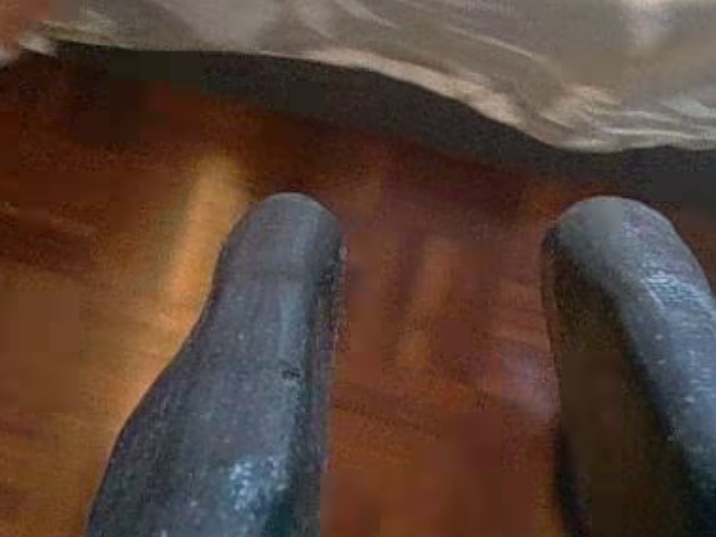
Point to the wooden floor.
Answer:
(4, 389)

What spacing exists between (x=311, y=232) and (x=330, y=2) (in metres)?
0.264

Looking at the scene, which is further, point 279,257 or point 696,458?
point 279,257

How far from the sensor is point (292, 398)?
0.063m

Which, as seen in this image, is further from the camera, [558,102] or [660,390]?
[558,102]

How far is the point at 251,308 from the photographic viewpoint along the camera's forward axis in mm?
71

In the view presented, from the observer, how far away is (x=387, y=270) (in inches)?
27.29

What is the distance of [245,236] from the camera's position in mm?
87

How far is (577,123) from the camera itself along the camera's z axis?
0.377 meters

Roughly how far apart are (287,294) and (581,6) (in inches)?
9.57

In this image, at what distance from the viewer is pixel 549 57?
319 mm

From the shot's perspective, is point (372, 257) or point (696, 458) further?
point (372, 257)

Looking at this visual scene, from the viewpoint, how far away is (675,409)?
2.43 inches

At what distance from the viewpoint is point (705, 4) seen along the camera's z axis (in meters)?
0.260

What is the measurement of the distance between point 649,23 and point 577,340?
228 mm

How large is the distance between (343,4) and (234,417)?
296mm

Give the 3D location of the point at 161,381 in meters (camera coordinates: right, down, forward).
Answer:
(-0.017, 0.010, 0.068)

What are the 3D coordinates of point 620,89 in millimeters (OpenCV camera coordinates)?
(118, -80, 331)
